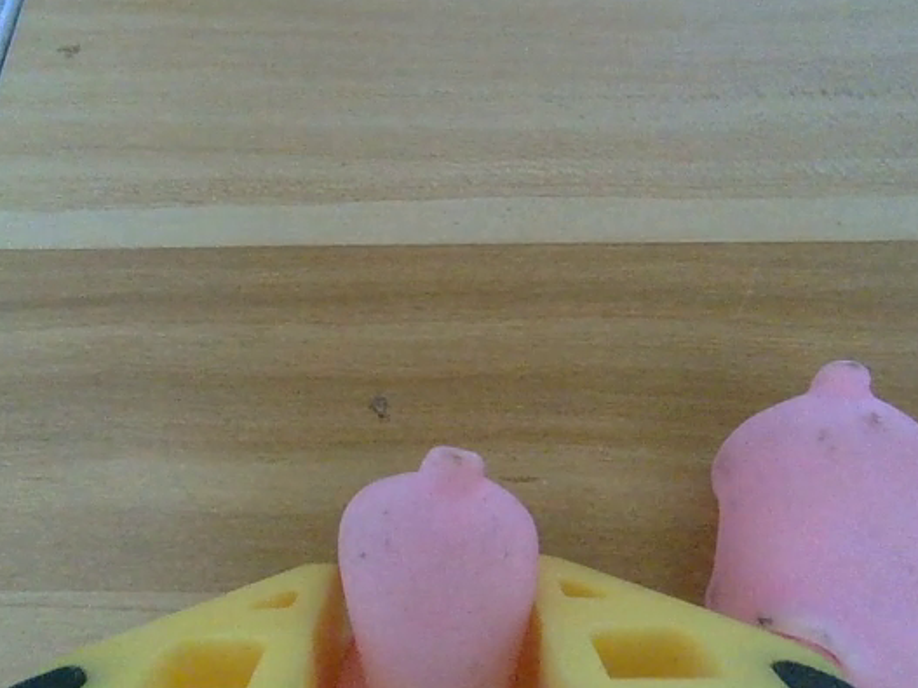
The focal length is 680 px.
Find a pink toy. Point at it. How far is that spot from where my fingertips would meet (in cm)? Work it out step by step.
Where the fingertips would meet: at (428, 590), depth ≈ 9.3 cm
Pink toy: at (439, 546), depth ≈ 7.4 cm
Forward = object depth − fingertip depth = 7.4 − 9.3 = -1.9 cm
Right of the fingertips ≈ 0.1 cm
Down from the fingertips ≈ -1.2 cm
Distance = √(forward² + right² + down²) = √((-1.9)² + 0.1² + (-1.2)²) = 2.2 cm
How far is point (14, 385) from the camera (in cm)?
11.8
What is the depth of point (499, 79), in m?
0.141
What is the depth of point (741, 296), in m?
0.121
